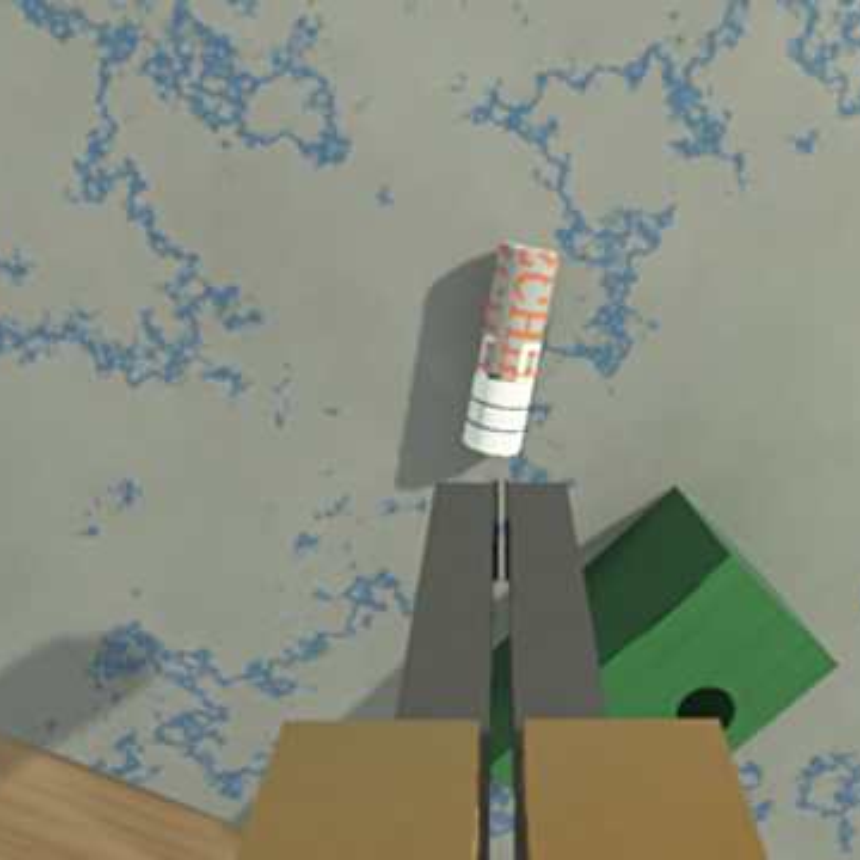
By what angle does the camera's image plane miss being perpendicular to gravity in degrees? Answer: 16
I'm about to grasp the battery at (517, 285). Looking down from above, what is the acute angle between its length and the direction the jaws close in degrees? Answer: 79
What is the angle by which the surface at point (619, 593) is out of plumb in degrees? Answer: 0
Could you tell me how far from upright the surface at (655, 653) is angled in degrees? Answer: 90
